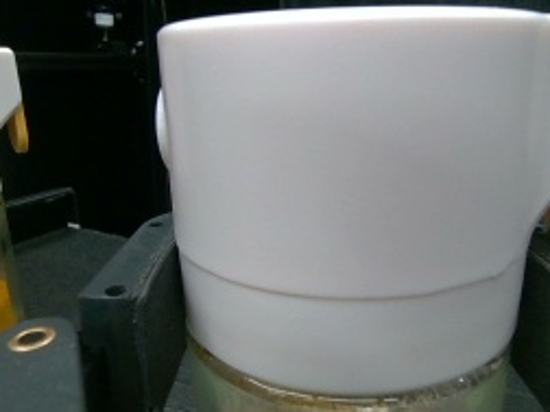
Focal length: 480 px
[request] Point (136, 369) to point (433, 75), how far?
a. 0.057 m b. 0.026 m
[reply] a
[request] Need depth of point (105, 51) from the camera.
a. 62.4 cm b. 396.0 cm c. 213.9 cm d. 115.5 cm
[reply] d
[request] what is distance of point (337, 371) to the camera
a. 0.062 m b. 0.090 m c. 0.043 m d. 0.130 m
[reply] a
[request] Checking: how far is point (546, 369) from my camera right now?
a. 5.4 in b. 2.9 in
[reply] b
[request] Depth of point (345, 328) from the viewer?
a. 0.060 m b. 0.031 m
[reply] a
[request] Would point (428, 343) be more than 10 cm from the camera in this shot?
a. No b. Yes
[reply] a
